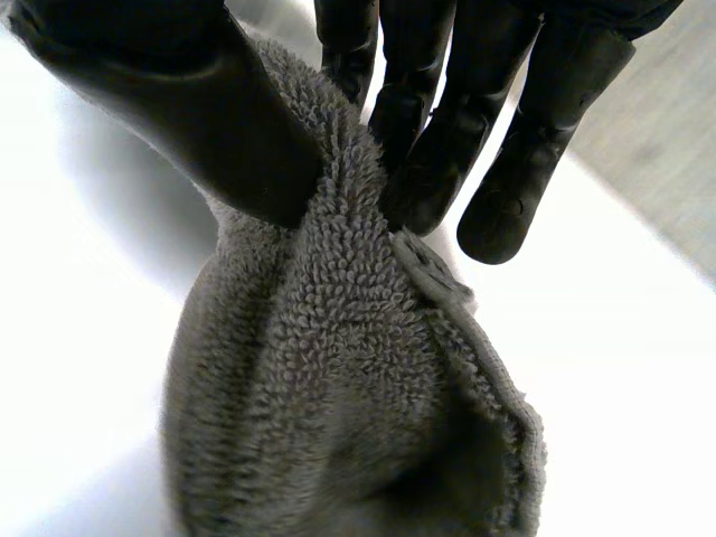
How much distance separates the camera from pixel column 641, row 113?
Around 606 millimeters.
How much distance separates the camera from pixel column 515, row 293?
Around 462 millimeters.
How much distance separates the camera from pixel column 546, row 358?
Around 430 millimeters.
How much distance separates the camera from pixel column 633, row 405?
Around 432 millimeters.
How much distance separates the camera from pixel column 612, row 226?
Around 594 millimeters.
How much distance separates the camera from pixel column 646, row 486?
Around 389 millimeters.
